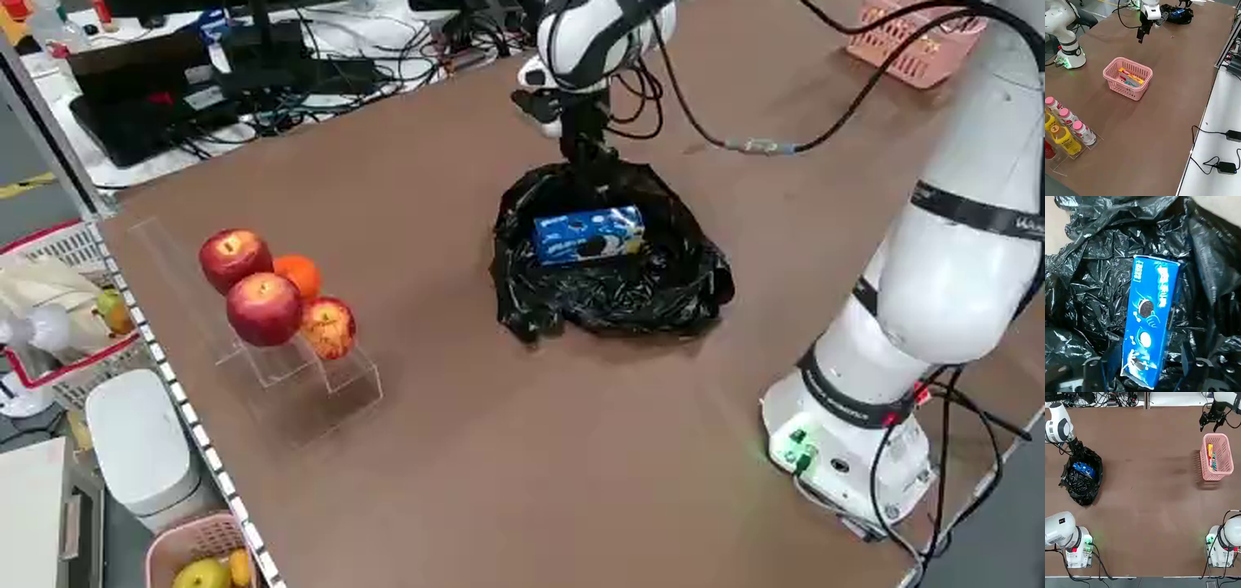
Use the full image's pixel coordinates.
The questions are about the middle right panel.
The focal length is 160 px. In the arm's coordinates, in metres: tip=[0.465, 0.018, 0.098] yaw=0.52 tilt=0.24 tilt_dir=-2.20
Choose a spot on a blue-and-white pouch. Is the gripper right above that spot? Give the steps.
Blue-and-white pouch: at (1150, 318)
Spot straight below the gripper: (1160, 330)
Error right in the picture ≈ -0.013 m
Error up in the picture ≈ 0.016 m
Picture right, in the arm's axes = (cos(yaw), sin(yaw)) = (cos(0.52), sin(0.52)) = (0.868, 0.497)
Picture up, in the arm's axes = (-sin(yaw), cos(yaw)) = (-0.497, 0.868)
Move = error right * picture right + error up * picture up = -0.013 * (0.868, 0.497) + 0.016 * (-0.497, 0.868) = (-0.019, 0.007) m
New position = tip + move = (0.465, 0.018) + (-0.019, 0.007) = (0.446, 0.025) m
Length of the move = sqrt((-0.019)^2 + 0.007^2) = 0.02025 m
Lined up (within 0.02 m)? 0.02025 >= 0.02, so no
